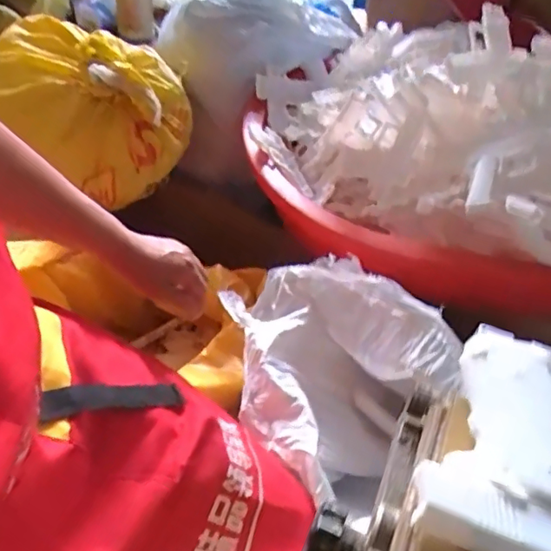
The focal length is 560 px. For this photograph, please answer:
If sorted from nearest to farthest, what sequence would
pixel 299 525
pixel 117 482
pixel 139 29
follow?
pixel 117 482, pixel 299 525, pixel 139 29

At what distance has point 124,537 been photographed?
0.449m

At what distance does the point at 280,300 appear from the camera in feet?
2.483

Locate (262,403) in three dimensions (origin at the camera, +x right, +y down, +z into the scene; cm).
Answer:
(-1.5, 15.0, 66.1)

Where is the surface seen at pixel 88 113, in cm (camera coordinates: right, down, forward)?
(-31.1, -27.1, 93.2)

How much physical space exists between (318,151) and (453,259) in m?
0.301

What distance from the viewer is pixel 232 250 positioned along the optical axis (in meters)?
1.155

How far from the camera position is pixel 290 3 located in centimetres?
104.7

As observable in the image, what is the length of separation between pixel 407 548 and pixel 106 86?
798 mm

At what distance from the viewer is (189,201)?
1.192 meters

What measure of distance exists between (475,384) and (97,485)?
0.313m

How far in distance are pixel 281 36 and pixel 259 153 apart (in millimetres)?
326

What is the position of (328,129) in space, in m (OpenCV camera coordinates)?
(0.086, -0.238, 0.919)

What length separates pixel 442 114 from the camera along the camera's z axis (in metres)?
0.881

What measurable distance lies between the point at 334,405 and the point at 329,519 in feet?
1.432

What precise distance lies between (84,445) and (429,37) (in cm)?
95.3

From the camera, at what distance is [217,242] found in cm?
117.0

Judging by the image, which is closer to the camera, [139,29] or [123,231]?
[123,231]

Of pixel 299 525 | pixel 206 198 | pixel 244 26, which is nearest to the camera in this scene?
pixel 299 525

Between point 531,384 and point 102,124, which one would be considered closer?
point 531,384

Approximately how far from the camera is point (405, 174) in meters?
0.850

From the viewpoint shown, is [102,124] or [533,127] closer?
[533,127]

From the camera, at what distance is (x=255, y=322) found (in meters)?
0.742
